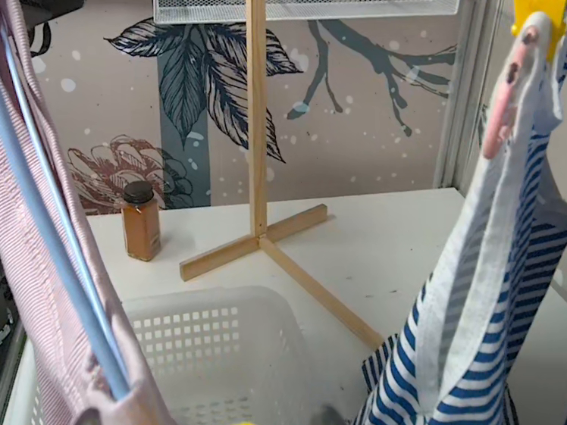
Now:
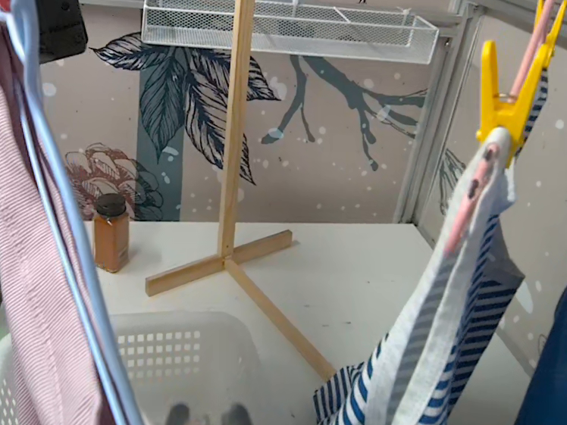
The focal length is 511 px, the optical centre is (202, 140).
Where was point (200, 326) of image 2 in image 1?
[237, 302]
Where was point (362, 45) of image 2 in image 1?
[383, 3]
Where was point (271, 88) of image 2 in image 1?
[292, 60]
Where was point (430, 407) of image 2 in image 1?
[486, 344]
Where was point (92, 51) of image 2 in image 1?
[105, 39]
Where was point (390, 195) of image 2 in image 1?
[427, 160]
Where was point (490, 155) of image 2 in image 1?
[529, 39]
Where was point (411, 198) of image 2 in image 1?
[450, 161]
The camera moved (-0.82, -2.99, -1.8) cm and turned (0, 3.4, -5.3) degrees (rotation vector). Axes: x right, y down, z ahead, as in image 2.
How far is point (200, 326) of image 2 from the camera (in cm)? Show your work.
In image 1: (237, 302)
Lens distortion: small, but non-square pixels can throw off triangulation
Depth by eye ≈ 57.6 cm
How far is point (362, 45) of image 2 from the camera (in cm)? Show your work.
In image 1: (383, 3)
Lens distortion: small, but non-square pixels can throw off triangulation
Depth by eye ≈ 80.9 cm
